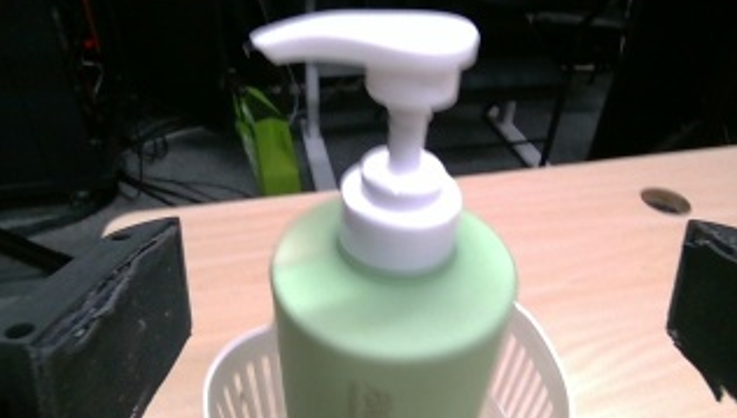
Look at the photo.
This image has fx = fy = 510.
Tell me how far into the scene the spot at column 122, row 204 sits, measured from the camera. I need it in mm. About 1532 mm.
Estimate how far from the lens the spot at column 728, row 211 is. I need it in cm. Its depth is about 51.3 cm.
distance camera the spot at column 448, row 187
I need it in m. About 0.141 m.
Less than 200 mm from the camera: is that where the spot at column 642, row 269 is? no
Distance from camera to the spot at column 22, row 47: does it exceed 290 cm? no
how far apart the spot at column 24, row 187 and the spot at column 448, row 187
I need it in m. Best guess: 1.609 m.
